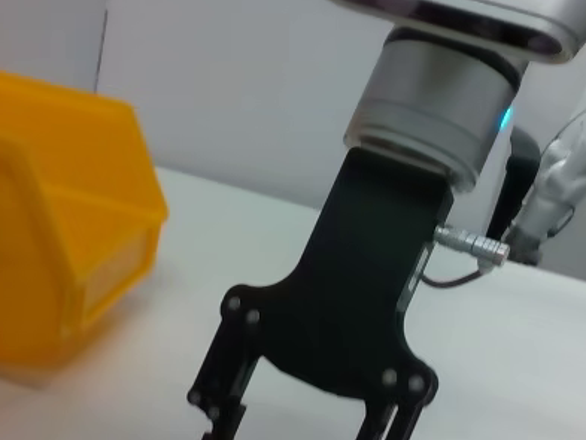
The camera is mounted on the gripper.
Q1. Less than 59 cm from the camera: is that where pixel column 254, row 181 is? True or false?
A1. False

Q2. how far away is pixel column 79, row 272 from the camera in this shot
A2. 42.2 cm

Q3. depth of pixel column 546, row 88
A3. 253.3 cm

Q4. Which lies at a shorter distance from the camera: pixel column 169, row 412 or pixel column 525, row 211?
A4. Pixel column 169, row 412

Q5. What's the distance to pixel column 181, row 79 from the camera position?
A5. 89.2 cm

